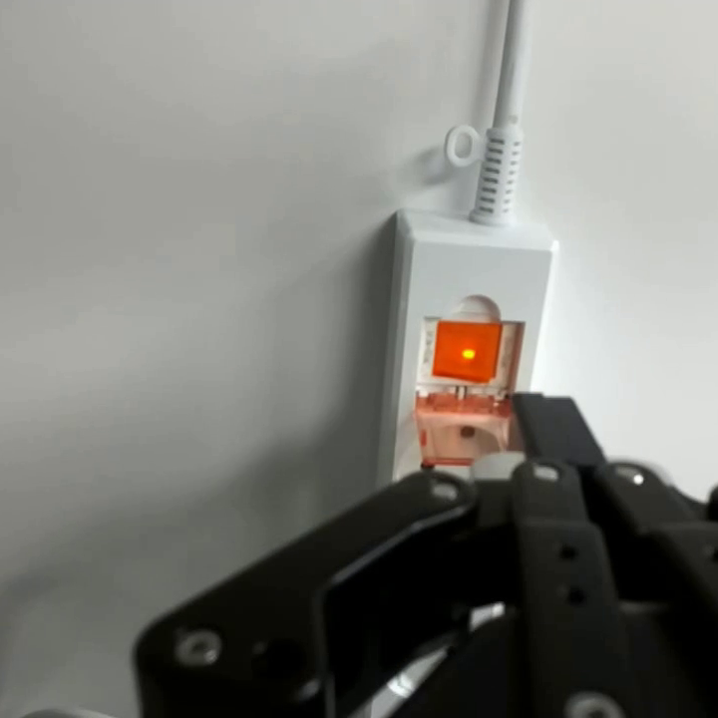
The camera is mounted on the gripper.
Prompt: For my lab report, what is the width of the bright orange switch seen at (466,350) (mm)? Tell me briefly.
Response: Something like 21 millimetres.

